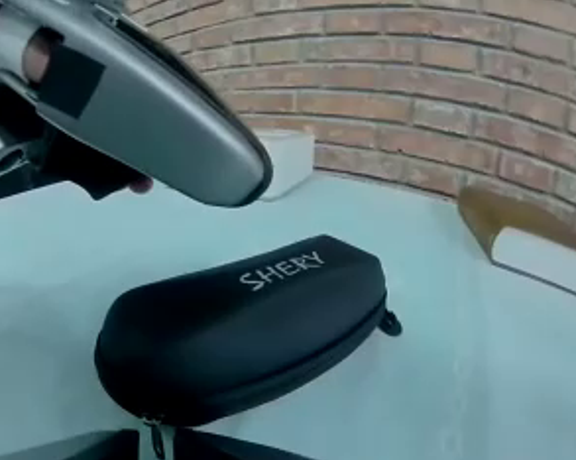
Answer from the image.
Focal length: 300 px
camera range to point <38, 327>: 138 millimeters.
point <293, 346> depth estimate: 113 millimeters.
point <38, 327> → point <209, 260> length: 155 millimeters.
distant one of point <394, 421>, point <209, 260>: Point <209, 260>.
